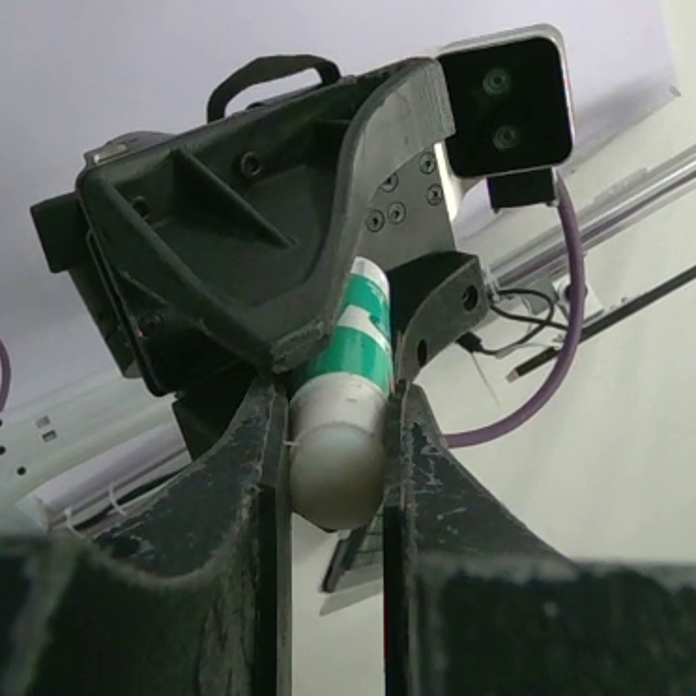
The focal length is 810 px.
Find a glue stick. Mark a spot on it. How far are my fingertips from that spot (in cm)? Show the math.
Where the fingertips would meet: at (352, 394), depth ≈ 14.9 cm
Glue stick: at (345, 378), depth ≈ 13.3 cm
Forward = object depth − fingertip depth = 13.3 − 14.9 = -1.6 cm
Right of the fingertips ≈ 0.0 cm
Down from the fingertips ≈ -0.4 cm
Total distance = √(forward² + right² + down²) = √((-1.6)² + 0.0² + (-0.4)²) = 1.6 cm
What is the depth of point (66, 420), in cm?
52.6
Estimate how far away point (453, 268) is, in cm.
23.9
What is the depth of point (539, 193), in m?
0.28
